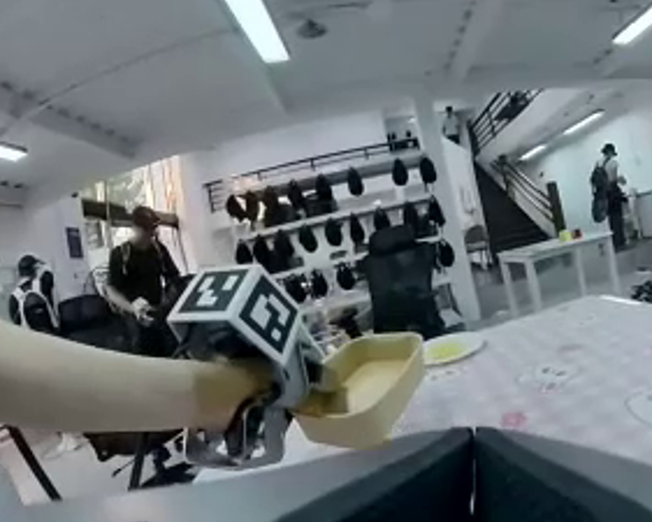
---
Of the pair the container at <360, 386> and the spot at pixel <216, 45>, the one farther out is the spot at pixel <216, 45>.
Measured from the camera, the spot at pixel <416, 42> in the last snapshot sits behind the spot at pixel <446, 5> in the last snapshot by 0.60 m.
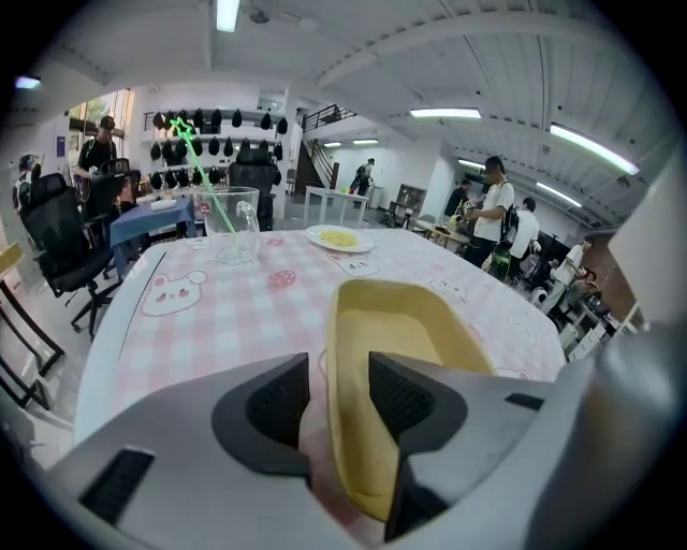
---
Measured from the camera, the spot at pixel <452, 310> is 0.12 m away.
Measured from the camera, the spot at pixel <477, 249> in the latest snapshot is 1.28 m away.
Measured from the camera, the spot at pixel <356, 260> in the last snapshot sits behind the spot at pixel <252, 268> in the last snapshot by 0.08 m.
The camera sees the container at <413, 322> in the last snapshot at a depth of 0.14 m.
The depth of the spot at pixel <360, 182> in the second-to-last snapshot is 3.28 m.
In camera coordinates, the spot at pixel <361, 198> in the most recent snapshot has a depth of 2.34 m.
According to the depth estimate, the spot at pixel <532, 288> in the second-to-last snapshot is 2.19 m from the camera.
